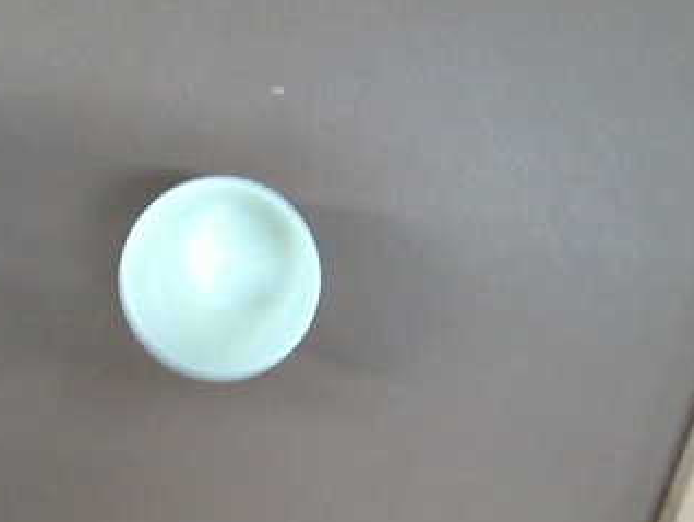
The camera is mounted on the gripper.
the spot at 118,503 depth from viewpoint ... 408mm
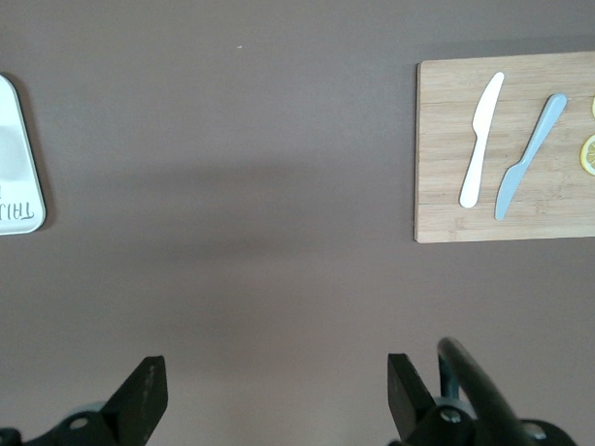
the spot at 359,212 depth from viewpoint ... 524mm
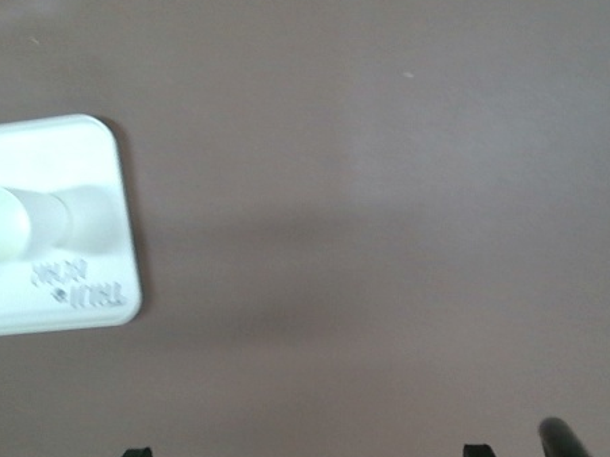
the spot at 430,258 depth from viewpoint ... 522mm
